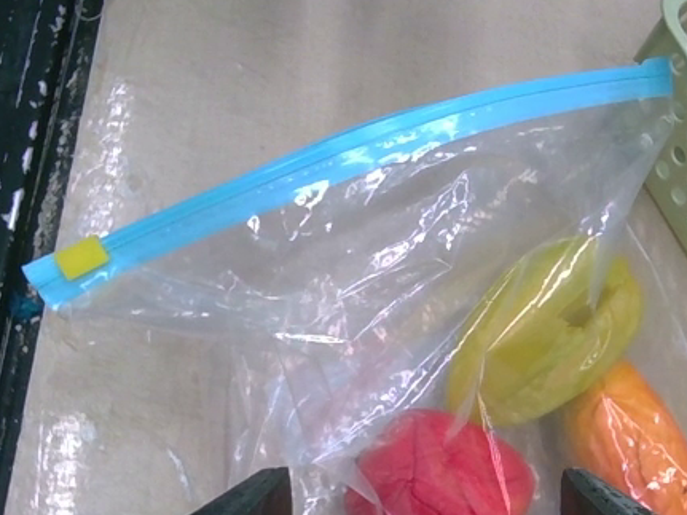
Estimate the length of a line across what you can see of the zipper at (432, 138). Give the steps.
Physical span ≈ 25.3 cm
Opposite edges: (29, 279), (660, 59)
Apparent span = √((660 - 29)² + (279 - 59)²) = 668 px
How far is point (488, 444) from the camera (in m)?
0.248
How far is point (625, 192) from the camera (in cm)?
27.1
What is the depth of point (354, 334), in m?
0.239
